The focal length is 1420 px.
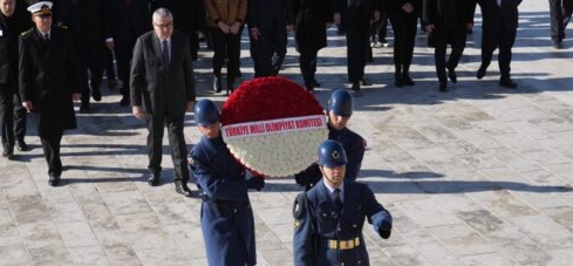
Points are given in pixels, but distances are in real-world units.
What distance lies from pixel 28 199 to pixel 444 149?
4.27 meters

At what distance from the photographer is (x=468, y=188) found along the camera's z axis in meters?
13.4

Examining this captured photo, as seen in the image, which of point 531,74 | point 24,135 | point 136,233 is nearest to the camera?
point 136,233

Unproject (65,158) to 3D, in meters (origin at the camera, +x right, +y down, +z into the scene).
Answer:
(-2.27, 0.26, 14.57)

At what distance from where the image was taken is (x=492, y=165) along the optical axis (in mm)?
14038

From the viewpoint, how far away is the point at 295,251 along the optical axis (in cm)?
934

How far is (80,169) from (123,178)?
1.87 feet

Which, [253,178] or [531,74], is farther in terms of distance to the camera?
[531,74]

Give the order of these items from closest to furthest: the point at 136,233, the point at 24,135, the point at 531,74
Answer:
the point at 136,233, the point at 24,135, the point at 531,74

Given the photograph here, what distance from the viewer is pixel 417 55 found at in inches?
732

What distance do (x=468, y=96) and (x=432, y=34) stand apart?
83 cm

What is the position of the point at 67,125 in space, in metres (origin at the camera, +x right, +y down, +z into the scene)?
(-2.13, -0.07, 13.77)

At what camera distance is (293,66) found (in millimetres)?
18185

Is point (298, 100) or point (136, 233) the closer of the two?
point (298, 100)

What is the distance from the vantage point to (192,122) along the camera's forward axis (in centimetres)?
1563

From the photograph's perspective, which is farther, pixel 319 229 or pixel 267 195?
pixel 267 195

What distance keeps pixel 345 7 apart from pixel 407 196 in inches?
156

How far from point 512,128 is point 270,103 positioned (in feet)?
20.4

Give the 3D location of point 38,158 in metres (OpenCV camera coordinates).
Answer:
(-2.55, 0.26, 14.54)

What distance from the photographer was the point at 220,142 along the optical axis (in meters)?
10.0

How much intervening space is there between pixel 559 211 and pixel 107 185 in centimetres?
428

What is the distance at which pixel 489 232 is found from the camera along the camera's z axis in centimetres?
1228

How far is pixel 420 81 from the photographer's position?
17263 millimetres
